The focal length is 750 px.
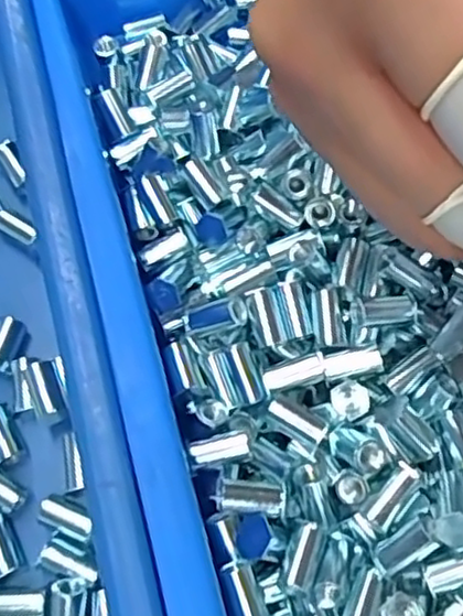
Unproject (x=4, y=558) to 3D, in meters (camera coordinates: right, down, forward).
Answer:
(-0.059, 0.065, 0.205)

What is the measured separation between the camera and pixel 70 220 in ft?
0.66

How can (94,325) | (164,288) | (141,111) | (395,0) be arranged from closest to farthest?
1. (395,0)
2. (94,325)
3. (164,288)
4. (141,111)

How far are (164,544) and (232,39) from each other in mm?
182

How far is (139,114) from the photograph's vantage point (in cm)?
25.1

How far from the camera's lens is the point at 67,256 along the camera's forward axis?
0.650 ft

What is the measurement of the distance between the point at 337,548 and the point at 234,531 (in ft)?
0.09

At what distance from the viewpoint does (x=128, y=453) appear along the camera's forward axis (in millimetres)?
180

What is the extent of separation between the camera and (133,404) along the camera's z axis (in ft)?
0.61

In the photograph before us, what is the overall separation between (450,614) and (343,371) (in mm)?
64

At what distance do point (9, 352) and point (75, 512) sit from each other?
0.05 metres

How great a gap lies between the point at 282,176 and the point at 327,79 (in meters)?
0.09

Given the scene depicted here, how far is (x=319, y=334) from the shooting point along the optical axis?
0.21 m

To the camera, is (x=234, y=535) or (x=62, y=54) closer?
(x=234, y=535)

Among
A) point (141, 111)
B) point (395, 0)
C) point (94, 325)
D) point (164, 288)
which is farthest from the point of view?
point (141, 111)

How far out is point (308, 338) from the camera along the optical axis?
0.21 meters

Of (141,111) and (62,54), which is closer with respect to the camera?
(62,54)

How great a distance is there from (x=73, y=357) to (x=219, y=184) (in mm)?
77

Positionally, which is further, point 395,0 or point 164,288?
point 164,288

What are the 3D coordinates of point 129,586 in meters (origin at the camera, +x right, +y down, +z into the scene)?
(-0.022, 0.060, 0.169)

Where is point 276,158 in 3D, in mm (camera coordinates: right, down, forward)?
(14, -46, 226)

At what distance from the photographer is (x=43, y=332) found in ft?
0.77

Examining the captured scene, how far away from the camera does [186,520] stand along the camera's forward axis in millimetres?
180
